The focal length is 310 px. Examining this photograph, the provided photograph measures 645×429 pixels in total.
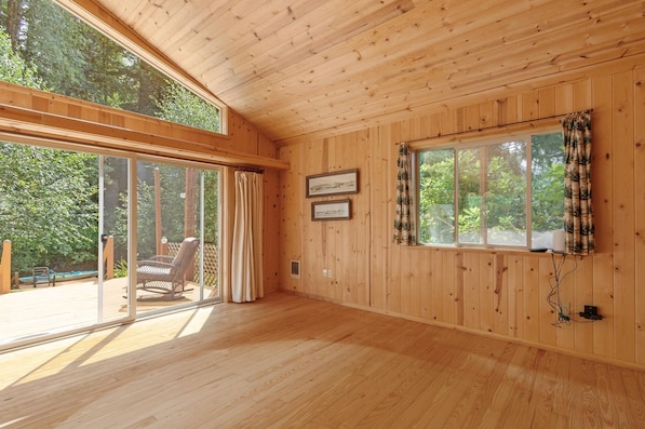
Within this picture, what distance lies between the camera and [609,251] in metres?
2.54

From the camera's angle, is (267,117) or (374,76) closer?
(374,76)

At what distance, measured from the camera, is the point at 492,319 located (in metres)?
3.09

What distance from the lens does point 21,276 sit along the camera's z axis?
3015 mm

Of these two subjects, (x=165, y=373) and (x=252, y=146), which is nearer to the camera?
(x=165, y=373)

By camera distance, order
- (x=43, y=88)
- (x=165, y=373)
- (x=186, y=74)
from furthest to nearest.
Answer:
(x=186, y=74), (x=43, y=88), (x=165, y=373)

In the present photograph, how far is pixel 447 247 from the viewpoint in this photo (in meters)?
3.34

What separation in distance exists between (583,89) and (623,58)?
294 millimetres

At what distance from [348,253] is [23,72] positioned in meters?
3.89

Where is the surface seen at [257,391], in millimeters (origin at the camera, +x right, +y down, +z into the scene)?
(-445, 1212, 2094)

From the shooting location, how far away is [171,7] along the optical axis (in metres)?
2.94

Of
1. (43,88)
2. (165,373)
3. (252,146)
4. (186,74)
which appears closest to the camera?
(165,373)

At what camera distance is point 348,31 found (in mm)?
2726

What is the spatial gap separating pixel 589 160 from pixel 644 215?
575 millimetres

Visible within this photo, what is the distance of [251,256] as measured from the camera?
4.50 m

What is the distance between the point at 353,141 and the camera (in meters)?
4.18

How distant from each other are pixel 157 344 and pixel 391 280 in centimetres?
263

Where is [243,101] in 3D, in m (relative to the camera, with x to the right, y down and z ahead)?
(-1.08, -1.54, 4.18)

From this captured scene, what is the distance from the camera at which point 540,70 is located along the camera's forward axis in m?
2.67

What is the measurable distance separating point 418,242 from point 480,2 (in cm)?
236

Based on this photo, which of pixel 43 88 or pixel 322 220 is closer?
pixel 43 88

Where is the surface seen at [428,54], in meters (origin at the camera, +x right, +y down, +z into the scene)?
(0.95, -1.43, 2.75)

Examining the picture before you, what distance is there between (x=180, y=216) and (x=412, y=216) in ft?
9.66
